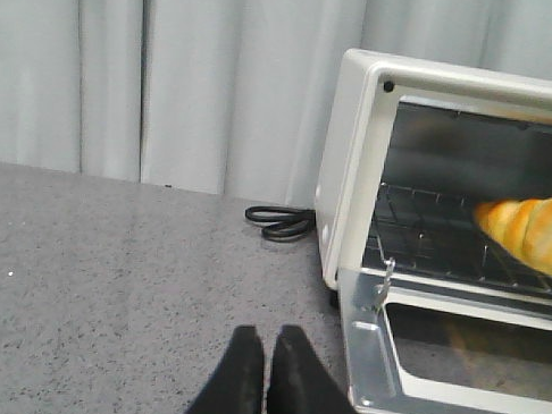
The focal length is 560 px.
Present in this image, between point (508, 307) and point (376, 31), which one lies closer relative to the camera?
point (508, 307)

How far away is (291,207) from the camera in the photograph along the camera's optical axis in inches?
27.84

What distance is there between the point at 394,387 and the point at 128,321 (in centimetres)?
19.2

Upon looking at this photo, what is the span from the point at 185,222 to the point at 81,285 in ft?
0.555

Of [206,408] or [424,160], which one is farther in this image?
[424,160]

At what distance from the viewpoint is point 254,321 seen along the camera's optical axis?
0.428m

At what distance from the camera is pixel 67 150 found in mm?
676

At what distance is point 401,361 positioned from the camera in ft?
1.323

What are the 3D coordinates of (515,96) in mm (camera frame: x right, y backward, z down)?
(163, -386, -75)

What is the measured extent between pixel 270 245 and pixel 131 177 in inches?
8.80

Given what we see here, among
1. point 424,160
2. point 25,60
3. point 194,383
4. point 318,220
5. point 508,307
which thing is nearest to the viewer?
point 194,383

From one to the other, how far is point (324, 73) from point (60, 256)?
1.167ft

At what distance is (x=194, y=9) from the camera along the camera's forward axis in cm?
62.7

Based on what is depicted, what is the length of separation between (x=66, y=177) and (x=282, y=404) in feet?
2.070

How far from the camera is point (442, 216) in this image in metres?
0.596

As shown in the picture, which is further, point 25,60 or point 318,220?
point 25,60

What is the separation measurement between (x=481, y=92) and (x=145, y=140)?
41.8cm

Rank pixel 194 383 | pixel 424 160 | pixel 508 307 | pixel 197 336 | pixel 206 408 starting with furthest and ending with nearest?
pixel 424 160 → pixel 508 307 → pixel 197 336 → pixel 194 383 → pixel 206 408

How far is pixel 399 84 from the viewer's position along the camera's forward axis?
38.9cm

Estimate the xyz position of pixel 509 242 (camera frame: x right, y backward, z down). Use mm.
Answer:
(177, -428, 27)

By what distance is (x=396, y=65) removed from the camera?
38.7cm

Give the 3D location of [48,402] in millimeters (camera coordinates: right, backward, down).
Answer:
(-127, -313, 109)

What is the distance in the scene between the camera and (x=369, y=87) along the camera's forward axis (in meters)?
0.392
